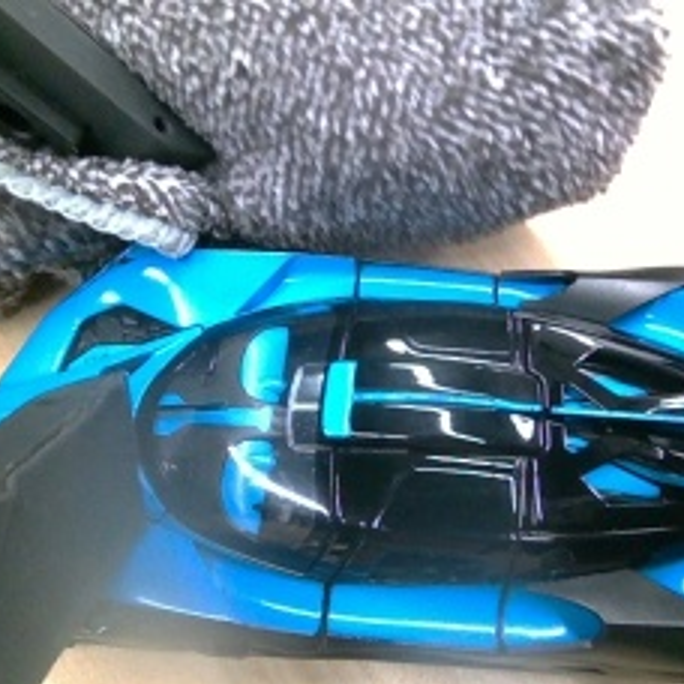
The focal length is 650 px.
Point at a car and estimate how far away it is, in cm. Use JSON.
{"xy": [460, 451], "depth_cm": 8.9}
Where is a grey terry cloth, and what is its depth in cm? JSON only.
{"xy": [406, 121], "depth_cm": 10.0}
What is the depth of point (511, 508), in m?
0.09
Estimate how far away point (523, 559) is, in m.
0.09
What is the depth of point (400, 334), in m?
0.10
